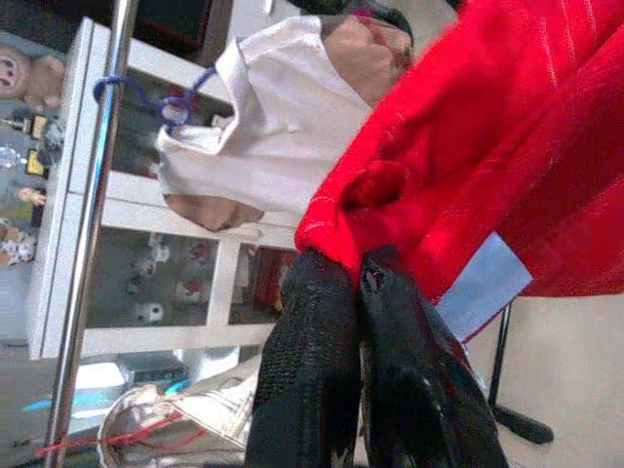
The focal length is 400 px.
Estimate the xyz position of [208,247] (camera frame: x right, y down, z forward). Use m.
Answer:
(-0.277, 0.026, 1.029)

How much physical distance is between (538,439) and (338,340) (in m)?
0.992

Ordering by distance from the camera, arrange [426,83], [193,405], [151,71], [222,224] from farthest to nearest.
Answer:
[151,71] → [222,224] → [193,405] → [426,83]

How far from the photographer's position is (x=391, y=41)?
0.474 metres

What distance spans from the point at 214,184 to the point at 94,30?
52.4cm

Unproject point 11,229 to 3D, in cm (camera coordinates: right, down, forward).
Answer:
(-80.0, -2.1, 103.3)

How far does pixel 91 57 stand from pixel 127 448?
0.733 m

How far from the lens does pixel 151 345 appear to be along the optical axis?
0.924 meters

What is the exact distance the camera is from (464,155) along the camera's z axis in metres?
0.113

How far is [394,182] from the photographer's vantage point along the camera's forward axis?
0.101m

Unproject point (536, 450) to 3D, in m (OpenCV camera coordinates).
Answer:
(0.475, 0.456, 0.839)

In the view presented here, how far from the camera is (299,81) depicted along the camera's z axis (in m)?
0.474

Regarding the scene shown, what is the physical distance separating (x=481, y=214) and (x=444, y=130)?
2.7 cm

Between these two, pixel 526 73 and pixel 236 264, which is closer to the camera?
pixel 526 73

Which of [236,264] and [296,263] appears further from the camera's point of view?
[236,264]

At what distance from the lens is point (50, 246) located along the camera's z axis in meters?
0.814

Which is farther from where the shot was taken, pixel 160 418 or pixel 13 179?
pixel 13 179

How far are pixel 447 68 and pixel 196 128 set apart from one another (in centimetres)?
43.7

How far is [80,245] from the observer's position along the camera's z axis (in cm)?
42.7

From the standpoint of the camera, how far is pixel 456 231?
0.098m

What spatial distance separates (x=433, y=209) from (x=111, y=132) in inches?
16.76

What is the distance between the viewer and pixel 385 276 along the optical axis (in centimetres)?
7.2

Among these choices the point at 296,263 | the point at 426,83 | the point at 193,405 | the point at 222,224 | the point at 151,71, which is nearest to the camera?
the point at 296,263
